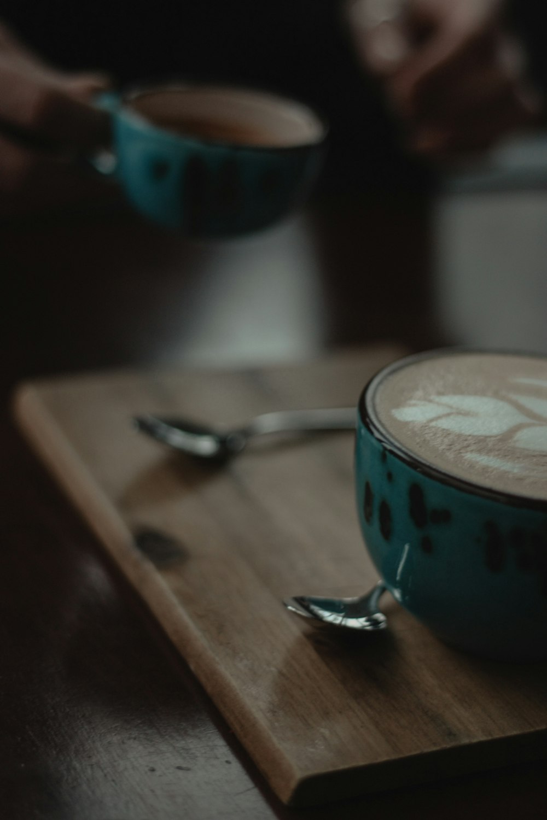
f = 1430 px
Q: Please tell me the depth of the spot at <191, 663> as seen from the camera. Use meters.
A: Roughly 0.471 meters from the viewpoint.
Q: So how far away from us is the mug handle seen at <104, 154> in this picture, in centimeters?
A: The mug handle seen at <104, 154> sits about 63.9 centimeters away.
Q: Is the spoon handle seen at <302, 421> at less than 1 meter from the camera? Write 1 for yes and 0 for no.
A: 1
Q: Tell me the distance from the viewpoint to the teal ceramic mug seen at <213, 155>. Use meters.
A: The teal ceramic mug seen at <213, 155> sits about 0.582 meters away.
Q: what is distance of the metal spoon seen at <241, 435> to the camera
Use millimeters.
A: That's 586 millimeters.
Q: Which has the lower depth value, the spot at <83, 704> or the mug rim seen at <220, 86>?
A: The spot at <83, 704> is nearer.
